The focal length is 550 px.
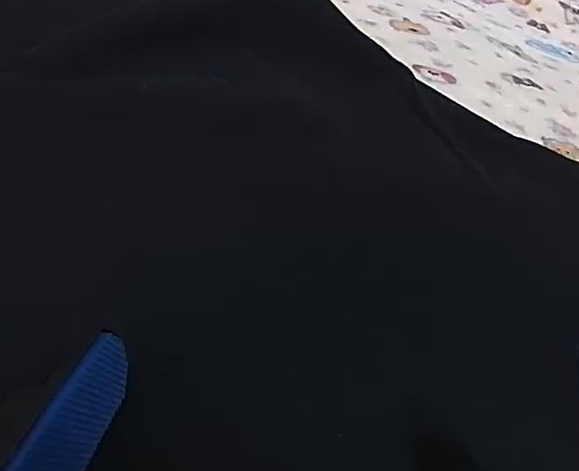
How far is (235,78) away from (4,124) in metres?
0.093

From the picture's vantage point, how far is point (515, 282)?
176 mm

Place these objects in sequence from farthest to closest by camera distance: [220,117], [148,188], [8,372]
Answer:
[220,117]
[148,188]
[8,372]

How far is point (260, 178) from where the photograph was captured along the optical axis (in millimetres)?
179

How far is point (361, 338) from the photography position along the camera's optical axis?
5.86 inches

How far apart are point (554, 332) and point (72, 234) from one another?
15.4 cm

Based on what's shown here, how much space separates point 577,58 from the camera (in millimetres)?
400

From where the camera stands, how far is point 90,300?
0.138 m

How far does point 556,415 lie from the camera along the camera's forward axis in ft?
0.468

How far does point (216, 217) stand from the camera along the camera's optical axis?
16.6 centimetres

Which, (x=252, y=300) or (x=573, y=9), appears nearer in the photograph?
(x=252, y=300)

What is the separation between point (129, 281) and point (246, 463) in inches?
2.25

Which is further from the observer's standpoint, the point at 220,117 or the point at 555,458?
the point at 220,117

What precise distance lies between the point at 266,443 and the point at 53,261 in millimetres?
74

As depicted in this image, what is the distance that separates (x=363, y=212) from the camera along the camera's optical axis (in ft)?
0.593

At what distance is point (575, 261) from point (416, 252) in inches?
2.79

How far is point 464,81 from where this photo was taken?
310 millimetres

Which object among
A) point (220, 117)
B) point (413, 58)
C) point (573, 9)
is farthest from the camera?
point (573, 9)

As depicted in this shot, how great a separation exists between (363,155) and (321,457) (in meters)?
0.113

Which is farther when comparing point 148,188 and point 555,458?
point 148,188

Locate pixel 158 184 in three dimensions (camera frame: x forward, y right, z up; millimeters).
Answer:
(169, -41, 16)

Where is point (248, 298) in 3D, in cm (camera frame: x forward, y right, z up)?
(15.0, -1.1, -1.7)

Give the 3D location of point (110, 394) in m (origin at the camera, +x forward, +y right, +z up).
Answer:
(0.109, -0.038, -0.034)
